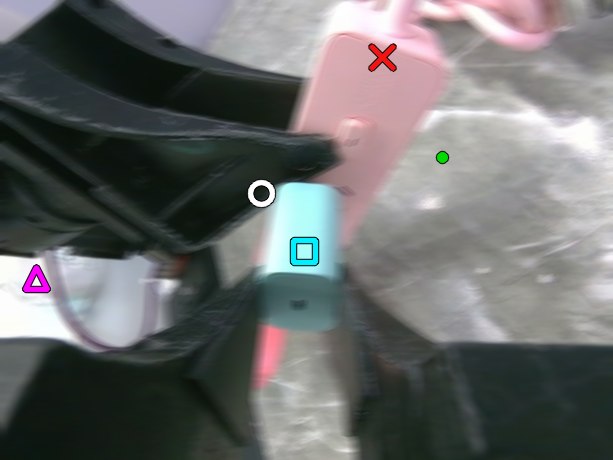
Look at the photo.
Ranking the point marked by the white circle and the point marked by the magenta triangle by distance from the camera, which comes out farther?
The point marked by the magenta triangle
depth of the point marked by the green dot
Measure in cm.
Approximately 23.5 centimeters
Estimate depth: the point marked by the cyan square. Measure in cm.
Approximately 12.5 centimeters
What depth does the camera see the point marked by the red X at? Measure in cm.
Approximately 12.1 centimeters
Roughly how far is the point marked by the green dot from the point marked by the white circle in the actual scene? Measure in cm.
Approximately 12.8 centimeters
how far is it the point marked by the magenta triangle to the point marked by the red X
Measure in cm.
Approximately 76.2 centimeters
